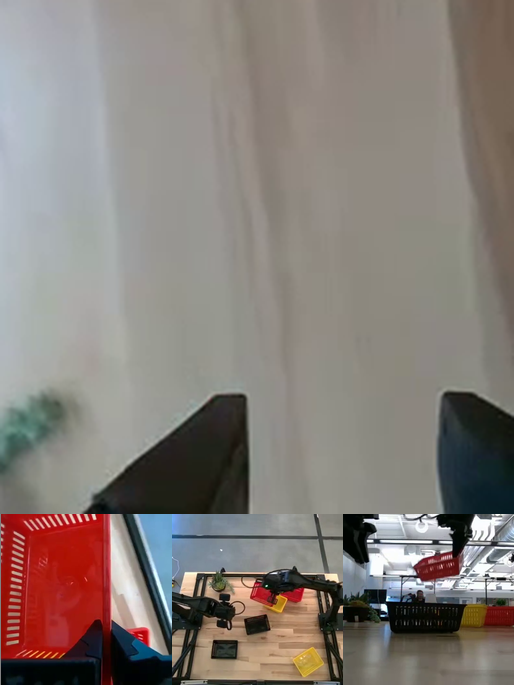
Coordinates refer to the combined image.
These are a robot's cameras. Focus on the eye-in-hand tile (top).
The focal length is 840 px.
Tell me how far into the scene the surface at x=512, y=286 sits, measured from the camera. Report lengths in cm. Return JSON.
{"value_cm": 26.0}
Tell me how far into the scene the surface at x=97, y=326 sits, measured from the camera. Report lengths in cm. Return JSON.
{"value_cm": 33.4}
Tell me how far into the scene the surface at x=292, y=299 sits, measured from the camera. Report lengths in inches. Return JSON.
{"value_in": 11.6}
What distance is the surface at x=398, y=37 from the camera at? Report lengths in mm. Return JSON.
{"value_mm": 278}
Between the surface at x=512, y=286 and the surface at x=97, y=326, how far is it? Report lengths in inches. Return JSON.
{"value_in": 6.4}
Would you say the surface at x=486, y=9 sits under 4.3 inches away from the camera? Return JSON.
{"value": false}
